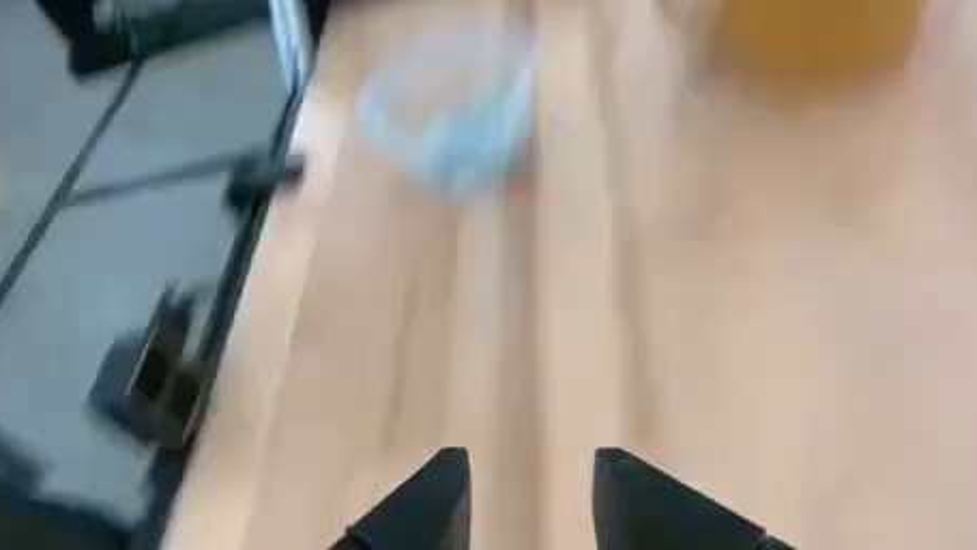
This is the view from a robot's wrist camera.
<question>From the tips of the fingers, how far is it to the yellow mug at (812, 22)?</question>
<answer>~13.2 inches.</answer>
